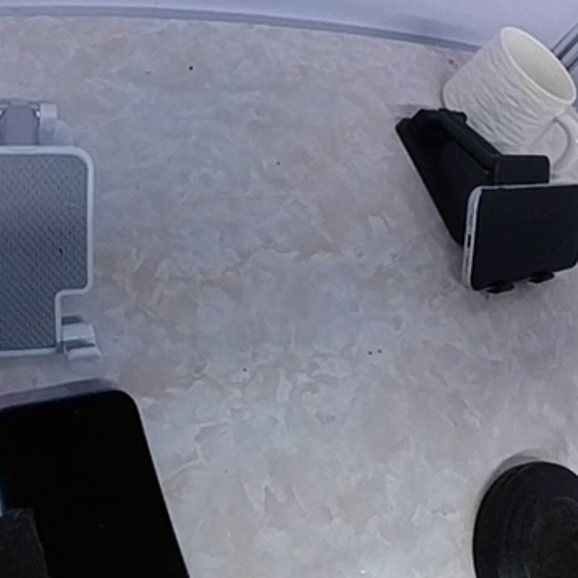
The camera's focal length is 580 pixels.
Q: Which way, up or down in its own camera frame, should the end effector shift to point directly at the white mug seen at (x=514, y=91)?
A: up
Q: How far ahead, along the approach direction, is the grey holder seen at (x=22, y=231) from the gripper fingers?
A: 160 mm
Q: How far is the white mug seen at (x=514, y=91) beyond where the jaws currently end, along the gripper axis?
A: 390 mm
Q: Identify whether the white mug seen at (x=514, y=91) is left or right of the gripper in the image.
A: right
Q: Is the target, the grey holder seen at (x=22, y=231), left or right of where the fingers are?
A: left
